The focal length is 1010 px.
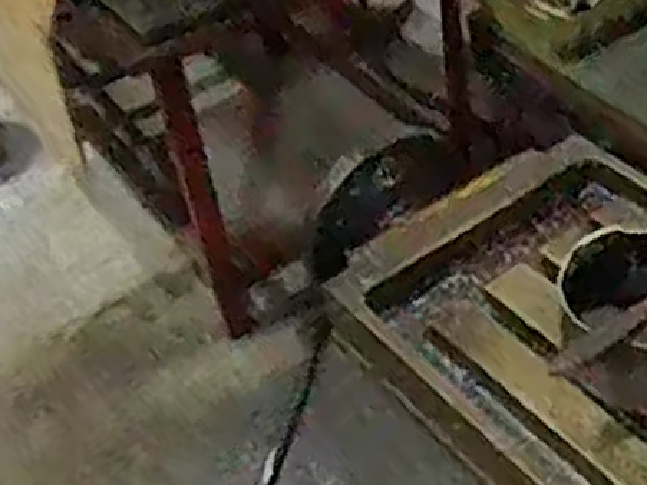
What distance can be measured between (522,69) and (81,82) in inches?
34.37

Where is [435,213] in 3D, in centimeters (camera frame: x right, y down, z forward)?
(8.2, -2.1, 72.8)

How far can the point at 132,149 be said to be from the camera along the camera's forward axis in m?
2.155

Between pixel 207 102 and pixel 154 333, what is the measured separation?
639mm

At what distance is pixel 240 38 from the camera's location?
2262mm

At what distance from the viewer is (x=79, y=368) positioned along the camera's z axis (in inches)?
69.38

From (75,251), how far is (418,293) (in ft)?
4.831

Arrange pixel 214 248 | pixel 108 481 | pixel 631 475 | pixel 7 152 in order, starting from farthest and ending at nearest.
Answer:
pixel 7 152 > pixel 214 248 > pixel 108 481 > pixel 631 475

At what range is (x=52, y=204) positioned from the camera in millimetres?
2154

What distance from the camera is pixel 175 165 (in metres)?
2.075

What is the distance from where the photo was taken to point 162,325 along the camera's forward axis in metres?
1.965

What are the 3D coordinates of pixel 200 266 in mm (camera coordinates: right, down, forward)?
(-224, 41, 1958)

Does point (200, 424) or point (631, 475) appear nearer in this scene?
point (631, 475)

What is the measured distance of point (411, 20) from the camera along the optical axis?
2.493 meters

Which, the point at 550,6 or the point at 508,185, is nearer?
the point at 508,185

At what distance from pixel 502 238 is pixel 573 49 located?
1078 millimetres

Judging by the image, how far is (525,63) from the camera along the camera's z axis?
5.908ft

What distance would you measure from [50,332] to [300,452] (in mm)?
503

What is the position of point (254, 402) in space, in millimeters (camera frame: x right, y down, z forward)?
(-107, 261, 1735)

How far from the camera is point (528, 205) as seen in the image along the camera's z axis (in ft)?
2.395

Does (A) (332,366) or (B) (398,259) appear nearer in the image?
(B) (398,259)

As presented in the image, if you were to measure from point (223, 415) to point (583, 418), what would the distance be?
1.220 metres

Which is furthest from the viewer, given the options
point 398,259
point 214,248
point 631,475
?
point 214,248
